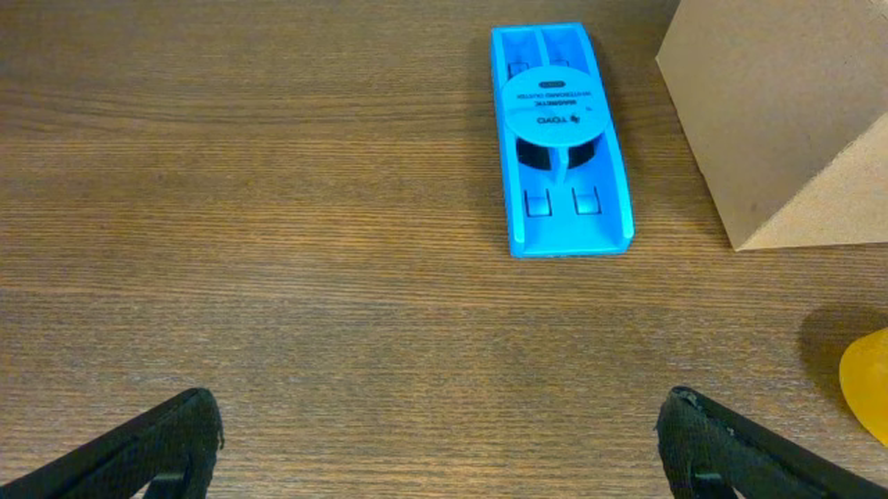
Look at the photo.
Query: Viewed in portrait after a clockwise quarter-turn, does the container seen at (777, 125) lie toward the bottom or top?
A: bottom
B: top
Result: A
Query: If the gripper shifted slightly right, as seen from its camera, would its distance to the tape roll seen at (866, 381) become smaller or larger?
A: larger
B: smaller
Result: B
